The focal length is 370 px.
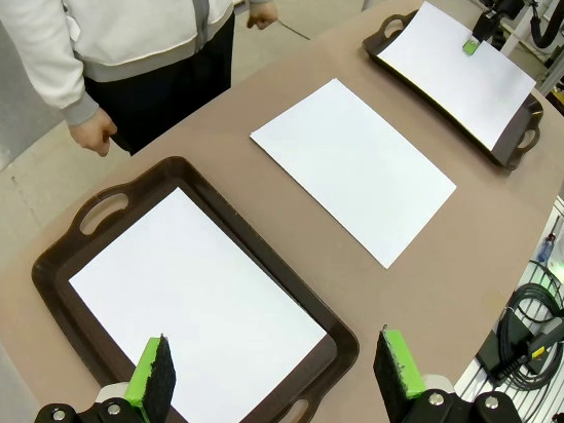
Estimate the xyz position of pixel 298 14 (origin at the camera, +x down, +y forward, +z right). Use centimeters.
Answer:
(-122.2, 208.0, 11.4)

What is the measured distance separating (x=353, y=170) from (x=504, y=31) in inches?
109.94

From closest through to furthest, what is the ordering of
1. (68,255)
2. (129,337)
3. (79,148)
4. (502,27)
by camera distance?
(129,337) < (68,255) < (79,148) < (502,27)

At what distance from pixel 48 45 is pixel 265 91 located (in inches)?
14.76

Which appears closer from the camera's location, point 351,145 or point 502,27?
point 351,145

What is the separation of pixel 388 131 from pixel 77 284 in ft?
1.840

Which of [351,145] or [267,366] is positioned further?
[351,145]

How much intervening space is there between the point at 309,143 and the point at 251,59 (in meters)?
1.477

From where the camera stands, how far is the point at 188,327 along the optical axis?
454 mm

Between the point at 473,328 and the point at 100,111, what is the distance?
0.722 meters

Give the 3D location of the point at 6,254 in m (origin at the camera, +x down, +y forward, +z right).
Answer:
(0.174, 1.288, -1.195)

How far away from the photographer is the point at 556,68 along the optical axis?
1.554 meters

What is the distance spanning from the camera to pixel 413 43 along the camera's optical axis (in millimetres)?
708

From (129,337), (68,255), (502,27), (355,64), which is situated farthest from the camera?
(502,27)

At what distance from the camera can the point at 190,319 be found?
45.8 cm

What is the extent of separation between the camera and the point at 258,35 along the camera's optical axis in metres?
1.969

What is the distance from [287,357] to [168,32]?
21.31 inches

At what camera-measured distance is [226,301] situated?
474 millimetres

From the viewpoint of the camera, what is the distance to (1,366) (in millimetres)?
1105

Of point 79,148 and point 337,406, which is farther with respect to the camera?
point 79,148

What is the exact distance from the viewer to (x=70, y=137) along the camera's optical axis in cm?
155.0

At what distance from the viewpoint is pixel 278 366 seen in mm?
448

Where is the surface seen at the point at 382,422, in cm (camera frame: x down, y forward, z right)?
(28.5, 43.4, 14.1)
